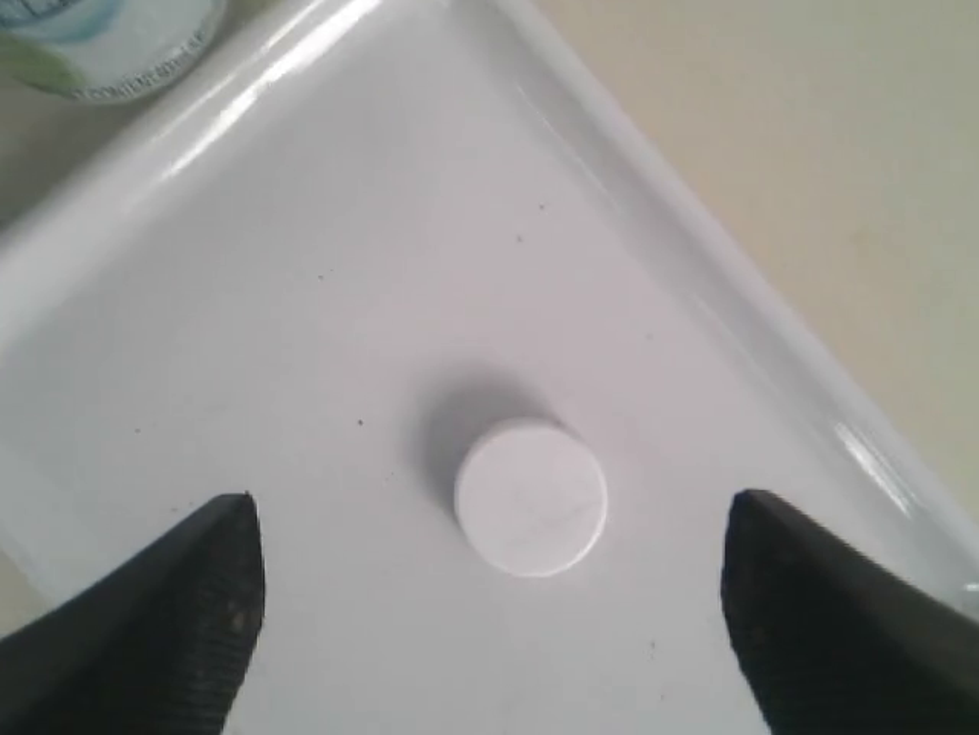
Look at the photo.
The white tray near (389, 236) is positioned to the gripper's left.
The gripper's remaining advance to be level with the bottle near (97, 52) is 0.090 meters.
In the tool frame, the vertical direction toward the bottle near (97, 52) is up.
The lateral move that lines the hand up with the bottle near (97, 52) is 0.092 meters left.
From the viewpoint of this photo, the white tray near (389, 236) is 0.208 meters away.
